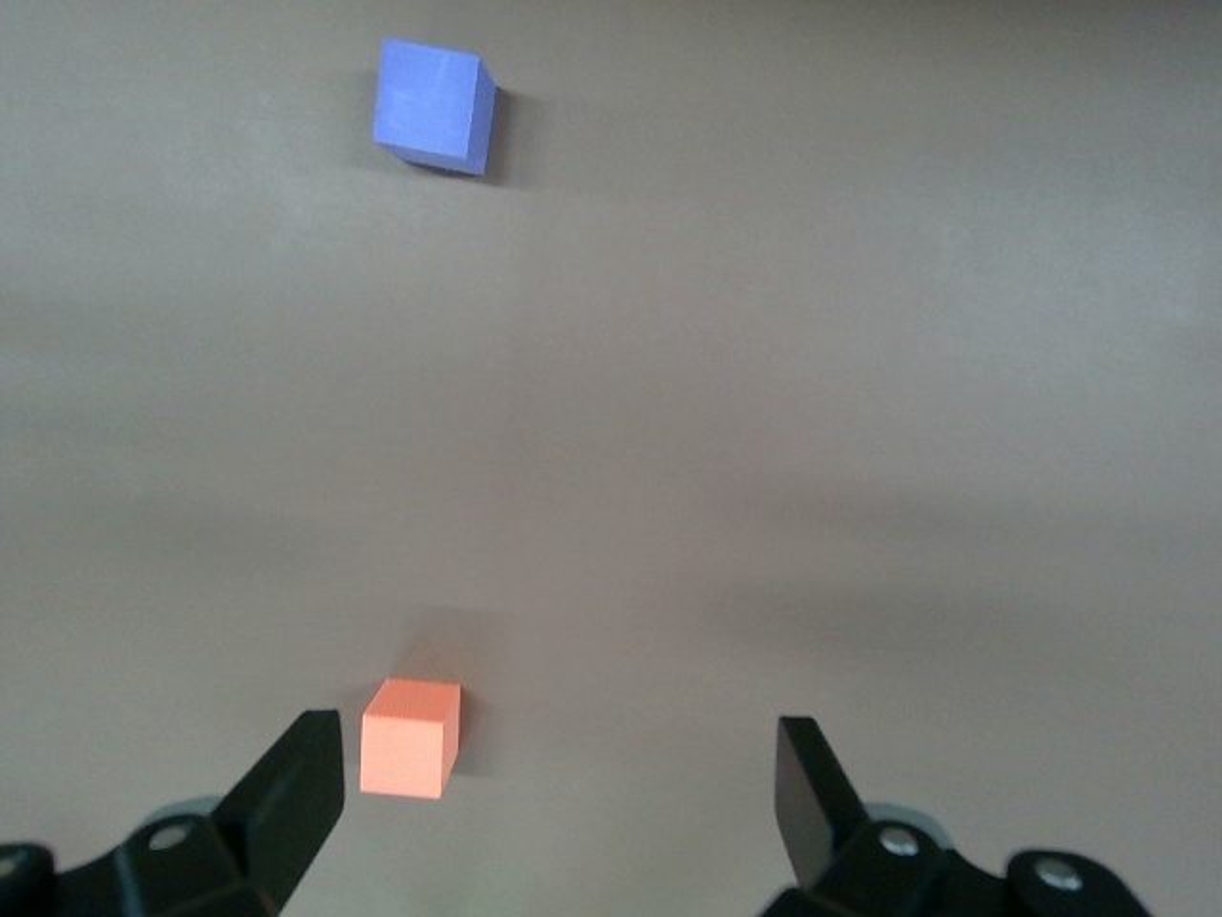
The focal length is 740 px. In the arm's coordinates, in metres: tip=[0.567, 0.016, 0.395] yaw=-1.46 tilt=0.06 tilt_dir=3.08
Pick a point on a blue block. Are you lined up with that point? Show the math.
Blue block: pixel (434, 90)
Spot straight below the gripper: (601, 448)
Offset right in the picture ≈ -0.098 m
Offset up in the picture ≈ 0.234 m
Picture right, in the arm's axes = (cos(yaw), sin(yaw)) = (cos(-1.46), sin(-1.46)) = (0.111, -0.994)
Picture up, in the arm's axes = (-sin(yaw), cos(yaw)) = (0.994, 0.111)
Move = offset right × picture right + offset up × picture up = -0.098 × (0.111, -0.994) + 0.234 × (0.994, 0.111) = (0.222, 0.123) m
Goal = tip + move = (0.567, 0.016) + (0.222, 0.123) = (0.789, 0.139) m
Length of the move = √(0.222² + 0.123²) = 0.254 m
Lined up (within 0.02 m)? 0.254 ≥ 0.02, so no
